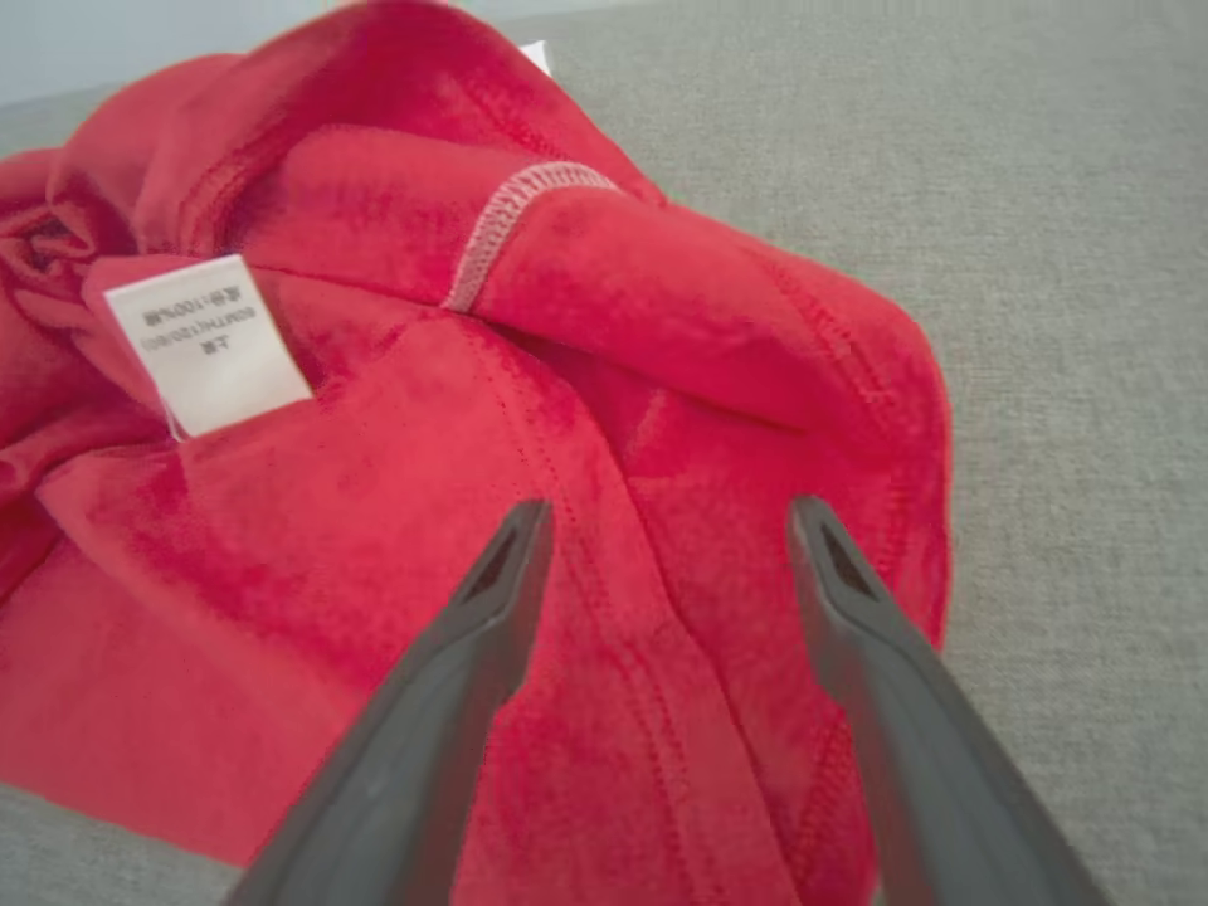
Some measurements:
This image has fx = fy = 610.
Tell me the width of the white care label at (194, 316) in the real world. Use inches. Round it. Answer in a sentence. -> A gripper closing on the white care label at (194, 316) needs an opening of about 1 in.
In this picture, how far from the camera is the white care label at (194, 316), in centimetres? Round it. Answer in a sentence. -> In this image, the depth of the white care label at (194, 316) is roughly 12 cm.
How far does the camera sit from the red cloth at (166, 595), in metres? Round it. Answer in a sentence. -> The red cloth at (166, 595) is at a depth of 0.12 m.
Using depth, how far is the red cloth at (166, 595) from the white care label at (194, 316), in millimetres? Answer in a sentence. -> A string stretched from the red cloth at (166, 595) to the white care label at (194, 316) would measure 58 mm.
